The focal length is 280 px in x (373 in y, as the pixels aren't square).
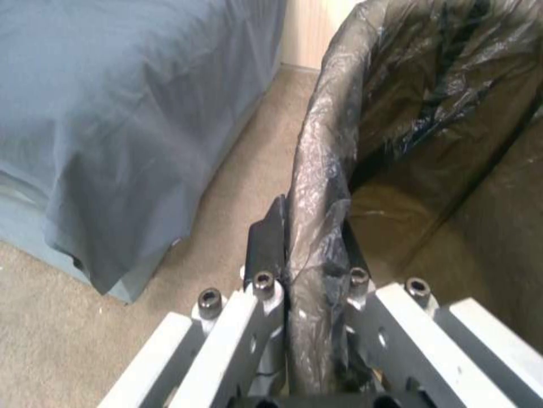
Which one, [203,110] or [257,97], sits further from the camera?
[257,97]

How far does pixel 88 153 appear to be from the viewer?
284mm

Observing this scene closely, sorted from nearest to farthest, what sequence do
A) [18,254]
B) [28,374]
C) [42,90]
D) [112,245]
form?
1. [42,90]
2. [112,245]
3. [28,374]
4. [18,254]

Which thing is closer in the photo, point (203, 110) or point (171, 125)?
point (171, 125)

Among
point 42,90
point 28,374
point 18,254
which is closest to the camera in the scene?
point 42,90

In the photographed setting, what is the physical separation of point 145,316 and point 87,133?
276 millimetres

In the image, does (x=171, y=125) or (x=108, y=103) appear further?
(x=171, y=125)

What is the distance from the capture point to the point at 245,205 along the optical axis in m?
0.62

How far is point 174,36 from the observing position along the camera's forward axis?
0.39 metres

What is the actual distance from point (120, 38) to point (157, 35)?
0.05 m

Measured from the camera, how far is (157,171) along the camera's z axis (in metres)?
0.36

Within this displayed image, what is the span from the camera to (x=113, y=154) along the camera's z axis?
0.31 meters

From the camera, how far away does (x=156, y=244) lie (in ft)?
1.28

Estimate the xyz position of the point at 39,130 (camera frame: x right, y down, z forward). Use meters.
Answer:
(-0.228, -0.055, 0.268)

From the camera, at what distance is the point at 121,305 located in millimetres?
482

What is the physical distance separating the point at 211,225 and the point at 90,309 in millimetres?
243

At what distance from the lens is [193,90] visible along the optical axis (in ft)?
1.38

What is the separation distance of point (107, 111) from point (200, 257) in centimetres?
29.2

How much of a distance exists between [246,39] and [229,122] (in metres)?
0.13

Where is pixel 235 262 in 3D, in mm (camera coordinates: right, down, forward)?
(-69, 83, 538)

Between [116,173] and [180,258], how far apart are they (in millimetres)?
252

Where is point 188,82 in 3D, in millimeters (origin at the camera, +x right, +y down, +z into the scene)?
(-122, -138, 409)

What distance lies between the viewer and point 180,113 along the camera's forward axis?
39.8cm
